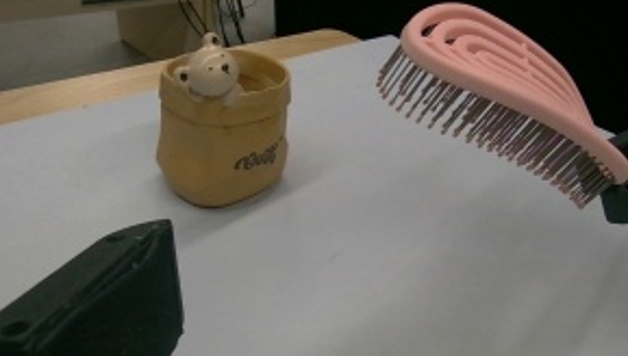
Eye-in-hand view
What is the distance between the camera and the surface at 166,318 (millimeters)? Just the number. 84
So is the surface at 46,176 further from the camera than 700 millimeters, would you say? nope
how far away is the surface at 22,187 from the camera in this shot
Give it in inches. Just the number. 12.2
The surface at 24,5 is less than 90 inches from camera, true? yep
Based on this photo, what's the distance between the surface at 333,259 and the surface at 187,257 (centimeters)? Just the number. 8.4
